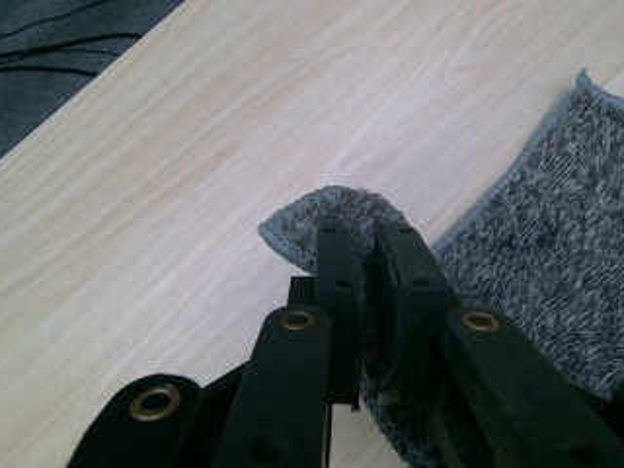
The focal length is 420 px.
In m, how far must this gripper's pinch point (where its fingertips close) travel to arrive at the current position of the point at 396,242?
0.016

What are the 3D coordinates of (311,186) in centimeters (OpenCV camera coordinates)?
(0.0, -2.6, 23.2)

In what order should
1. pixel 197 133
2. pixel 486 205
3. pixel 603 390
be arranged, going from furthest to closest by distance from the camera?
pixel 197 133 → pixel 486 205 → pixel 603 390

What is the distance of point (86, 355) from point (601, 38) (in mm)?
325

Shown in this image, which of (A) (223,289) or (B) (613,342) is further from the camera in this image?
(A) (223,289)

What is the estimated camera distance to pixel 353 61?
247 millimetres

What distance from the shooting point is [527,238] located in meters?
0.196

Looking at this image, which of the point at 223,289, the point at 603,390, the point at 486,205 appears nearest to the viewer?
the point at 603,390

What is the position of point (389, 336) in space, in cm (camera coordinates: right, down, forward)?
(1.6, 2.1, 8.6)

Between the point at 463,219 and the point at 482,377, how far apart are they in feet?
0.518

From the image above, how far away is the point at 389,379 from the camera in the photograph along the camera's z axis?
8.6 cm

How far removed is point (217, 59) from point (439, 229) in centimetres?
17.6

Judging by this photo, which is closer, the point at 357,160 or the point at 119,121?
the point at 357,160

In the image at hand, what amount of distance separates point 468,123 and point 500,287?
88 millimetres

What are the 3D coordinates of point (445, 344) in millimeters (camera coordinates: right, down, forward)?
(23, 19, 72)

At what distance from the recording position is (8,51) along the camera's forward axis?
126.7cm

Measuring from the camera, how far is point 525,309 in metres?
0.187

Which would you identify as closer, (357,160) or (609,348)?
(609,348)

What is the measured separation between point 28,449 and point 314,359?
9.62 inches

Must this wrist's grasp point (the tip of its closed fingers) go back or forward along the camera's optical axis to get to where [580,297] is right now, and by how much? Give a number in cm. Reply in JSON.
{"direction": "forward", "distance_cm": 7.0}

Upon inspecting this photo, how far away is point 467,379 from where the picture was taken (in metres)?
0.063

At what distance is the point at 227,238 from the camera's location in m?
0.235

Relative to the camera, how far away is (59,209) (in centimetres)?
26.7

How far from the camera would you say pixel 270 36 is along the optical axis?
26.6 cm

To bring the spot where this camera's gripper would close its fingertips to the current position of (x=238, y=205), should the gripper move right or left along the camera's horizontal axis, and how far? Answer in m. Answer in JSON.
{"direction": "left", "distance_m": 0.055}

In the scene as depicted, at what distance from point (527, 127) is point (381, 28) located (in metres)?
0.103

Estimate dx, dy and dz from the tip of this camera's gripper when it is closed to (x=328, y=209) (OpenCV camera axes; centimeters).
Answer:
(-0.8, -1.7, 4.6)
